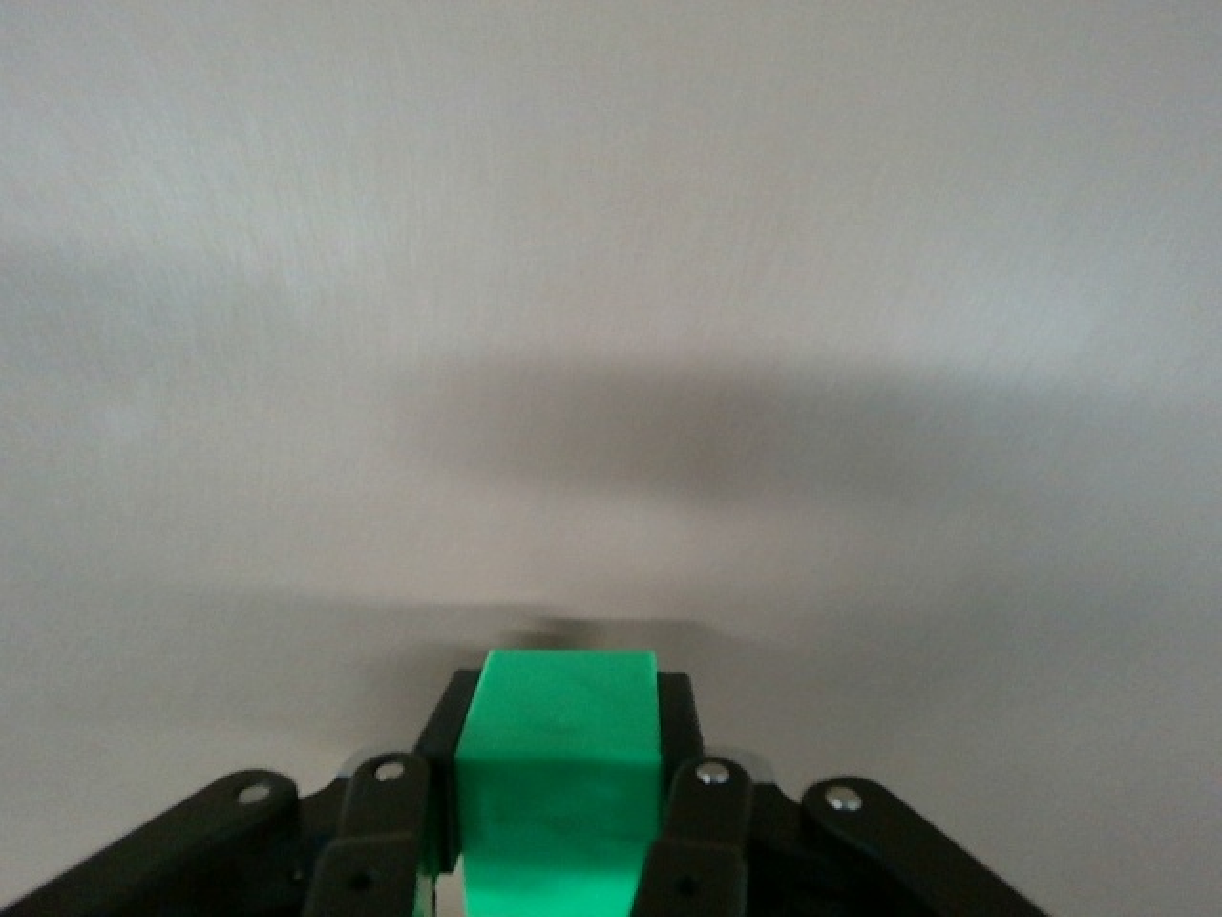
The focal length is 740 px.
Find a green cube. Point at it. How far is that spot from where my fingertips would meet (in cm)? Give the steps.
Where the fingertips would meet: at (570, 746), depth ≈ 16.4 cm
Green cube: at (558, 795), depth ≈ 12.4 cm
Ahead = object depth − fingertip depth = 12.4 − 16.4 = -4.0 cm
Right of the fingertips ≈ 0.0 cm
Down from the fingertips ≈ -0.7 cm
Total distance = √(ahead² + right² + down²) = √((-4.0)² + 0.0² + (-0.7)²) = 4.1 cm
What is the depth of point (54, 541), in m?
0.167
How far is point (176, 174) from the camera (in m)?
0.155
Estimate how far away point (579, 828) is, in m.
0.125
